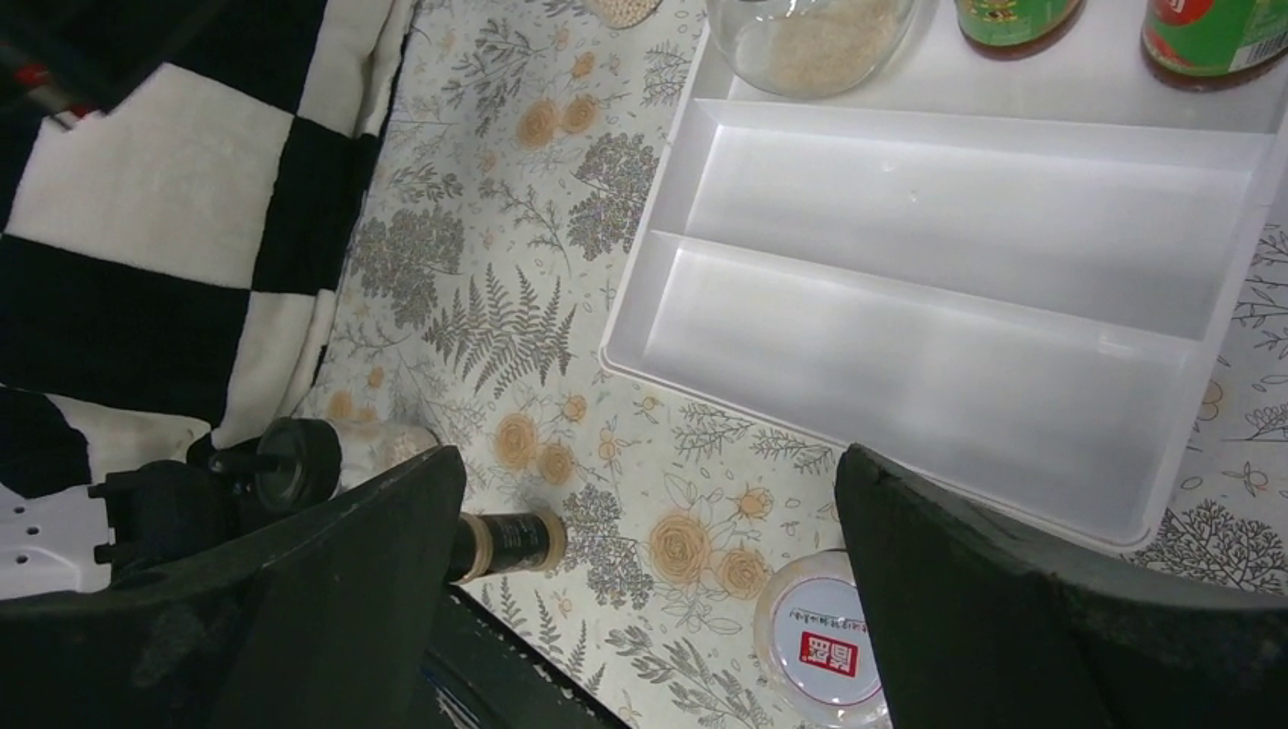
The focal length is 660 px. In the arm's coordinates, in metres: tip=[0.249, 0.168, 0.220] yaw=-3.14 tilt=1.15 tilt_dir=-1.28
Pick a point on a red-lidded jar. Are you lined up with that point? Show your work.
Red-lidded jar: pixel (1214, 41)
Spot straight below the gripper: (883, 476)
Error right in the image ≈ 0.143 m
Error up in the image ≈ 0.158 m
Image right, in the arm's axes = (cos(yaw), sin(yaw)) = (cos(-3.14), sin(-3.14)) = (-1.000, -0.002)
Image up, in the arm's axes = (-sin(yaw), cos(yaw)) = (0.002, -1.000)
Move = error right × image right + error up × image up = 0.143 × (-1.000, -0.002) + 0.158 × (0.002, -1.000) = (-0.143, -0.158) m
Goal = tip + move = (0.249, 0.168) + (-0.143, -0.158) = (0.106, 0.010) m
Length of the move = √((-0.143)² + (-0.158)²) = 0.213 m
Lined up (within 0.02 m)? 0.213 ≥ 0.02, so no
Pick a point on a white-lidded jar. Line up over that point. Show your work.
White-lidded jar: pixel (816, 656)
Spot straight below the gripper: (883, 476)
Error right in the image ≈ -0.005 m
Error up in the image ≈ -0.067 m
Image right, in the arm's axes = (cos(yaw), sin(yaw)) = (cos(-3.14), sin(-3.14)) = (-1.000, -0.002)
Image up, in the arm's axes = (-sin(yaw), cos(yaw)) = (0.002, -1.000)
Move = error right × image right + error up × image up = -0.005 × (-1.000, -0.002) + (-0.067) × (0.002, -1.000) = (0.005, 0.067) m
Goal = tip + move = (0.249, 0.168) + (0.005, 0.067) = (0.254, 0.235) m
Length of the move = √(0.005² + 0.067²) = 0.067 m
Lined up before the move (within 0.02 m)? 0.067 ≥ 0.02, so no
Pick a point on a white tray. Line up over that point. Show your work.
White tray: pixel (940, 257)
Spot straight below the gripper: (883, 476)
Error right in the image ≈ 0.036 m
Error up in the image ≈ 0.107 m
Image right, in the arm's axes = (cos(yaw), sin(yaw)) = (cos(-3.14), sin(-3.14)) = (-1.000, -0.002)
Image up, in the arm's axes = (-sin(yaw), cos(yaw)) = (0.002, -1.000)
Move = error right × image right + error up × image up = 0.036 × (-1.000, -0.002) + 0.107 × (0.002, -1.000) = (-0.036, -0.107) m
Goal = tip + move = (0.249, 0.168) + (-0.036, -0.107) = (0.213, 0.061) m
Length of the move = √((-0.036)² + (-0.107)²) = 0.113 m
Lined up before the move (within 0.02 m)? 0.113 ≥ 0.02, so no
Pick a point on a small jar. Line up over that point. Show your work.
Small jar: pixel (802, 46)
Spot straight below the gripper: (883, 476)
Error right in the image ≈ -0.009 m
Error up in the image ≈ 0.207 m
Image right, in the arm's axes = (cos(yaw), sin(yaw)) = (cos(-3.14), sin(-3.14)) = (-1.000, -0.002)
Image up, in the arm's axes = (-sin(yaw), cos(yaw)) = (0.002, -1.000)
Move = error right × image right + error up × image up = -0.009 × (-1.000, -0.002) + 0.207 × (0.002, -1.000) = (0.009, -0.207) m
Goal = tip + move = (0.249, 0.168) + (0.009, -0.207) = (0.258, -0.039) m
Length of the move = √(0.009² + (-0.207)²) = 0.207 m
Lined up before the move (within 0.02 m)? 0.207 ≥ 0.02, so no
